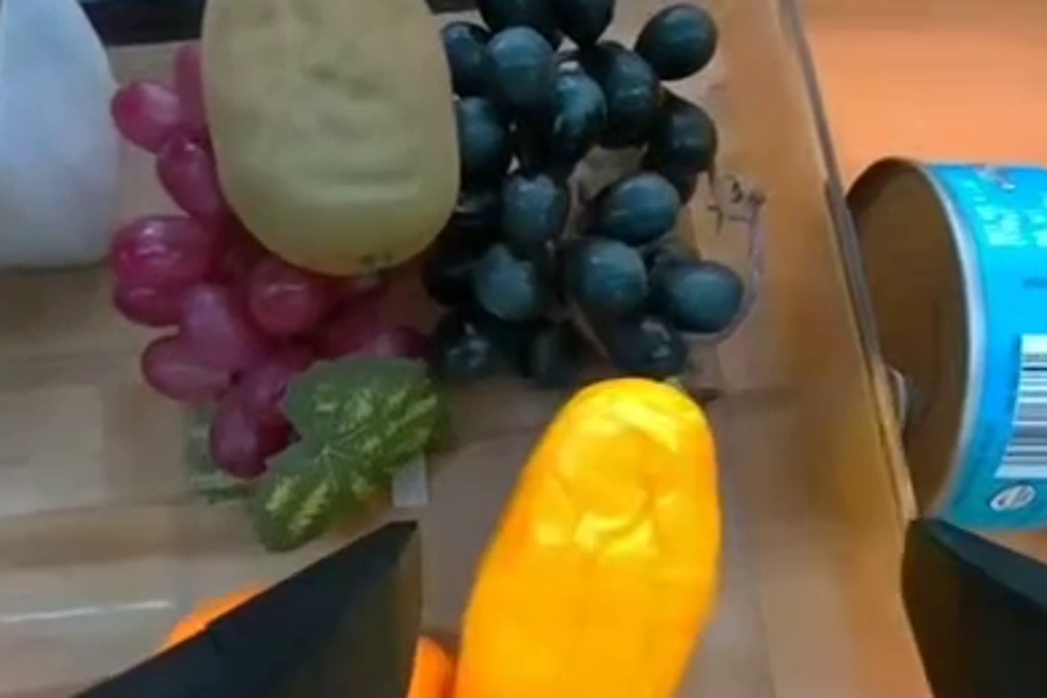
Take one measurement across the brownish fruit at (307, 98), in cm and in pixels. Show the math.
Physical size ≈ 4.7 cm
Opposite edges: (204, 109), (450, 85)
Size in pixels = √((450 - 204)² + (109 - 85)²) = 247 px
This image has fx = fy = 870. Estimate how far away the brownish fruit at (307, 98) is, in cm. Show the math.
Distance = focal length · physical size / size in pixels = 870 · 4.7 / 247 = 16.6 cm
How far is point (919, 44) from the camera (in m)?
0.268
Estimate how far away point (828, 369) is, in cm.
21.4
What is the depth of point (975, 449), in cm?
16.1
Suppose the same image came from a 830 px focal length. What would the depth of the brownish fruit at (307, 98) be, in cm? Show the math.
Distance = focal length · physical size / size in pixels = 830 · 4.7 / 247 = 15.8 cm
